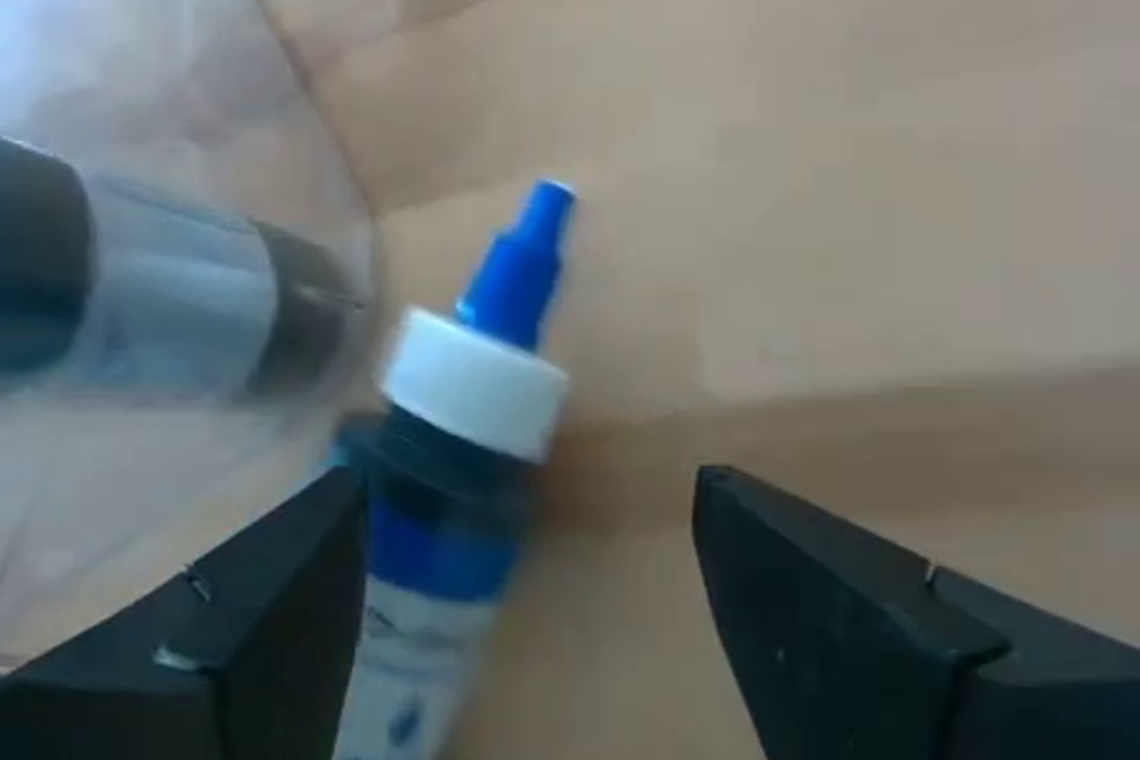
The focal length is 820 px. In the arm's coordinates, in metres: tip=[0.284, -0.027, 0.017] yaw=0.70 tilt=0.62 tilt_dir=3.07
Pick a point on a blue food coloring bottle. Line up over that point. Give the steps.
Blue food coloring bottle: at (436, 514)
Spot straight below the gripper: (619, 493)
Gap right in the picture ≈ -0.018 m
Gap up in the picture ≈ -0.002 m
Picture right, in the arm's axes = (cos(yaw), sin(yaw)) = (cos(0.70), sin(0.70)) = (0.765, 0.644)
Picture up, in the arm's axes = (-sin(yaw), cos(yaw)) = (-0.644, 0.765)
Move = gap right × picture right + gap up × picture up = -0.018 × (0.765, 0.644) + (-0.002) × (-0.644, 0.765) = (-0.012, -0.013) m
Target = tip + move = (0.284, -0.027) + (-0.012, -0.013) = (0.272, -0.040) m
Length of the move = √((-0.012)² + (-0.013)²) = 0.018 m
Lined up before the move (within 0.02 m)? 0.018 < 0.02, so yes
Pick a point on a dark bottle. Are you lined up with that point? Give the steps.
Dark bottle: at (49, 275)
Spot straight below the gripper: (619, 493)
Gap right in the picture ≈ -0.059 m
Gap up in the picture ≈ 0.031 m
Picture right, in the arm's axes = (cos(yaw), sin(yaw)) = (cos(0.70), sin(0.70)) = (0.765, 0.644)
Picture up, in the arm's axes = (-sin(yaw), cos(yaw)) = (-0.644, 0.765)
Move = gap right × picture right + gap up × picture up = -0.059 × (0.765, 0.644) + 0.031 × (-0.644, 0.765) = (-0.065, -0.014) m
Target = tip + move = (0.284, -0.027) + (-0.065, -0.014) = (0.219, -0.041) m
Length of the move = √((-0.065)² + (-0.014)²) = 0.066 m
Lined up (within 0.02 m)? 0.066 ≥ 0.02, so no
